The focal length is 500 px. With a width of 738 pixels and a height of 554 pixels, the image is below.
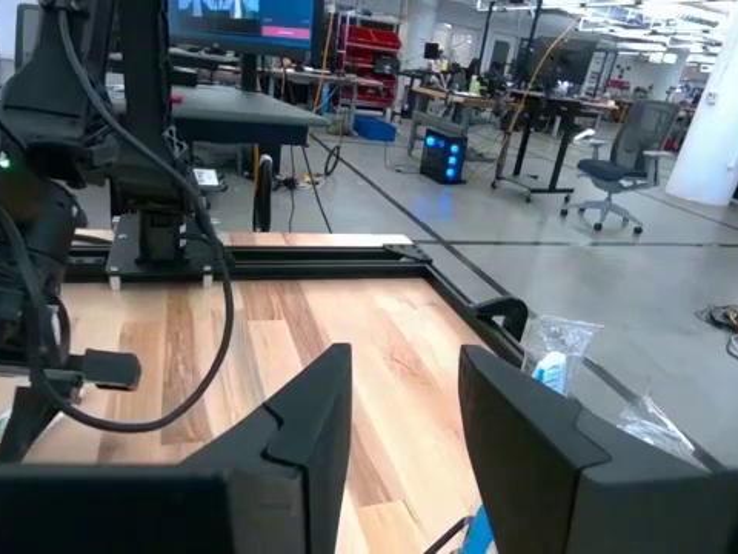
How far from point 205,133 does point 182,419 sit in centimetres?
76.2

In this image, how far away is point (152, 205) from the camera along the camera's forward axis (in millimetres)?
588

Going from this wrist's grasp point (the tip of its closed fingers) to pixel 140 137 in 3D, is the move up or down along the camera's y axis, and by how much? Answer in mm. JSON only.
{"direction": "up", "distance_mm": 167}

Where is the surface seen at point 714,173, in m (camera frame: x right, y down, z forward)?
(3.632, -1.091, 5.288)

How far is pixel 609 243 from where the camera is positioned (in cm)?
405.7

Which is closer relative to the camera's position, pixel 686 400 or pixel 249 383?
pixel 249 383

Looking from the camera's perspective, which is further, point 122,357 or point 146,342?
point 146,342

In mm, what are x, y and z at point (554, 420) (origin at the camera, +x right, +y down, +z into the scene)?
(26, 20, 70)

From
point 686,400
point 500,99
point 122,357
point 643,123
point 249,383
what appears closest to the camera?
point 122,357

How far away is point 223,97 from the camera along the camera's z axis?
3.978 ft

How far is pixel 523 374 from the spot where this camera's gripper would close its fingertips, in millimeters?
29

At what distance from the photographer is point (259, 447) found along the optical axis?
6.3 cm

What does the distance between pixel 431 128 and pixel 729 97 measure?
297.0 cm

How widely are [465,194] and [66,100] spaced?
4610mm

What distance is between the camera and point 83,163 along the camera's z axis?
34.6cm

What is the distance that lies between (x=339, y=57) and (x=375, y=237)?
5376mm

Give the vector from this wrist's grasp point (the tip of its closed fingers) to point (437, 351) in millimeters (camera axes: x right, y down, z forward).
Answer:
(69, 65, 455)

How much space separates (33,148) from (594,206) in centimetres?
485.0

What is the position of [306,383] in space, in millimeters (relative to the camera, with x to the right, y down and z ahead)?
(-10, 18, 83)

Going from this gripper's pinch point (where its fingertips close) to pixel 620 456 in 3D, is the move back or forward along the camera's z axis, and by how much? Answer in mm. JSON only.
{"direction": "back", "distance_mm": 49}

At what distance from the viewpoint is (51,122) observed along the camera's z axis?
344mm

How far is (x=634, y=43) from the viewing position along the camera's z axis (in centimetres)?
527.9

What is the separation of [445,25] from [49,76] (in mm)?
5730

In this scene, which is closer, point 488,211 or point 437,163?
point 488,211

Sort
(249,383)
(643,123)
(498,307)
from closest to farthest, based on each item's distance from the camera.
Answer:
(249,383), (498,307), (643,123)

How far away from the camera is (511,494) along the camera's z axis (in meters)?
0.08

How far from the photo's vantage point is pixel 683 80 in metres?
5.40
